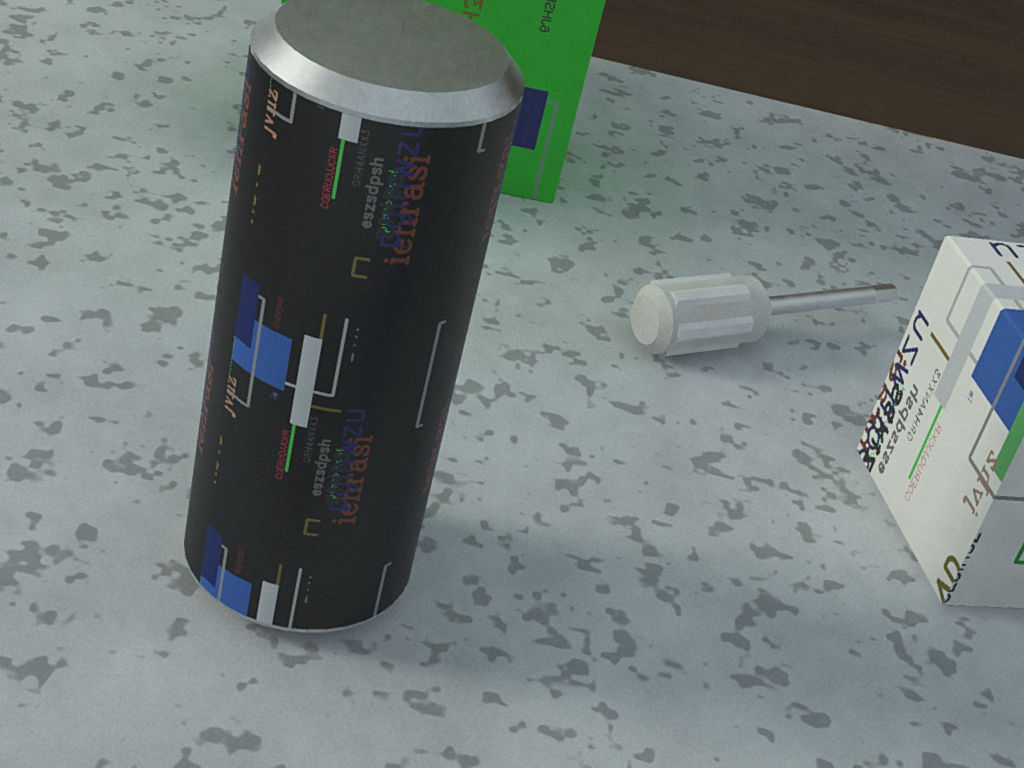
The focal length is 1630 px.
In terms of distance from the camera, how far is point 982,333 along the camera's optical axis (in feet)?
1.355

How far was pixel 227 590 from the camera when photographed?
35.7 centimetres

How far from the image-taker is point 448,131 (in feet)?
0.966

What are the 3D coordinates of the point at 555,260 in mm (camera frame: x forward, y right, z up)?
(530, 14, 40)

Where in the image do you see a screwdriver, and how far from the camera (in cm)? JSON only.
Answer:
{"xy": [727, 310], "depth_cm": 49.0}

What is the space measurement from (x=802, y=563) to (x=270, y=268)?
0.180 metres

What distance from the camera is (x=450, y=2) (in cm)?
52.1

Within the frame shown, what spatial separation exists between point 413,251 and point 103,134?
26.1 cm

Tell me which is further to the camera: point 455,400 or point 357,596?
point 455,400

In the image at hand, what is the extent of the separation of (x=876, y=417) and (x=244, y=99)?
0.228 metres

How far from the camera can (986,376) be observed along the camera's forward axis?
16.13 inches

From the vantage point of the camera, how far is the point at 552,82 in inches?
21.10

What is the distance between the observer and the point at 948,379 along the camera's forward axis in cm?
42.7

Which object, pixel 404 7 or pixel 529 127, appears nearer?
pixel 404 7

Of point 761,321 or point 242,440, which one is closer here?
point 242,440

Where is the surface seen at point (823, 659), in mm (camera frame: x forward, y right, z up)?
(396, 76, -67)

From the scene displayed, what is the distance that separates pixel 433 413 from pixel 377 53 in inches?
3.08

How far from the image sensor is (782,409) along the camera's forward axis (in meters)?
0.485
